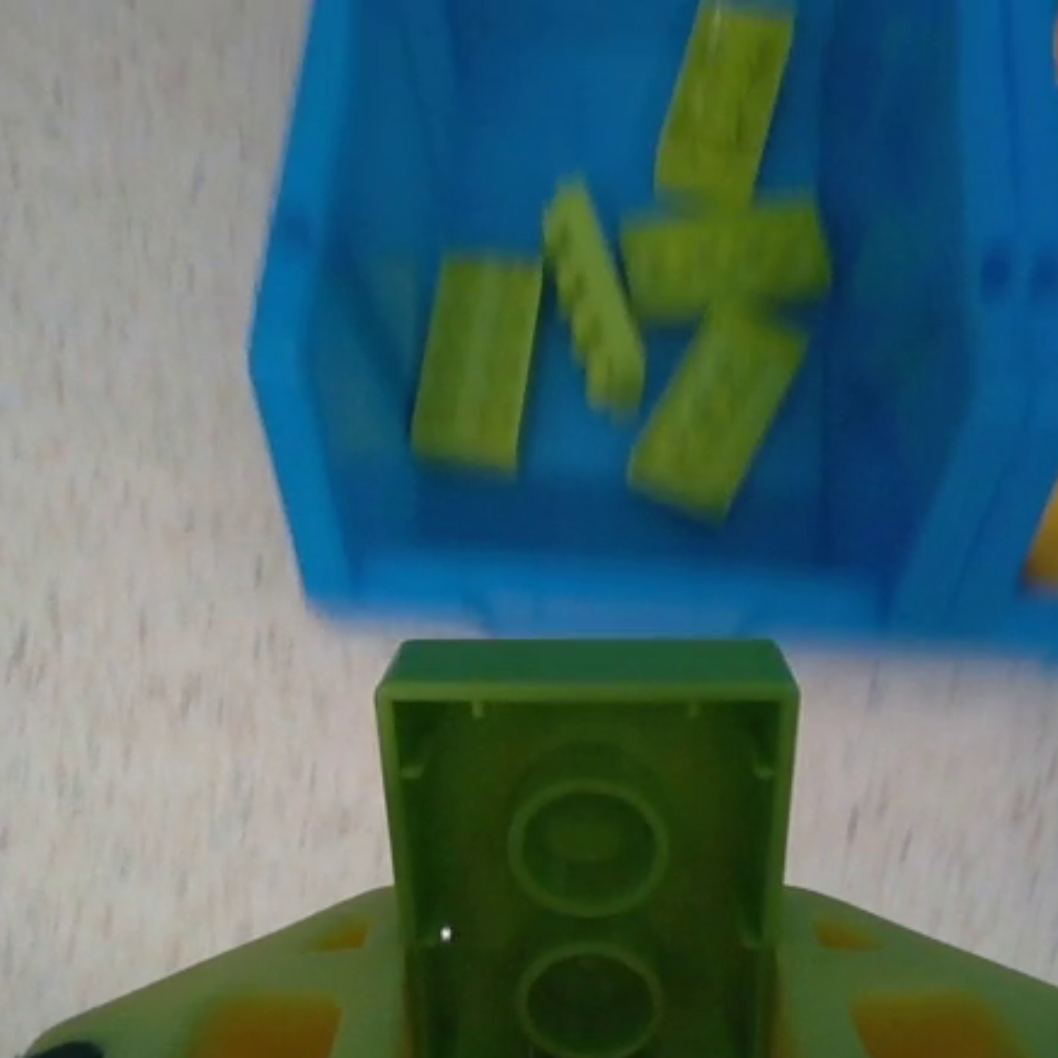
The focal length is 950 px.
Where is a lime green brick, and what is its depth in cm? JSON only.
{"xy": [470, 398], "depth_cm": 27.9}
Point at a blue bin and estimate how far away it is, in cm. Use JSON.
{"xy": [444, 115], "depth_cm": 30.1}
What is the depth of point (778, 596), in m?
0.23
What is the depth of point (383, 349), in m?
0.25
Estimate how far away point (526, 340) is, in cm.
28.4
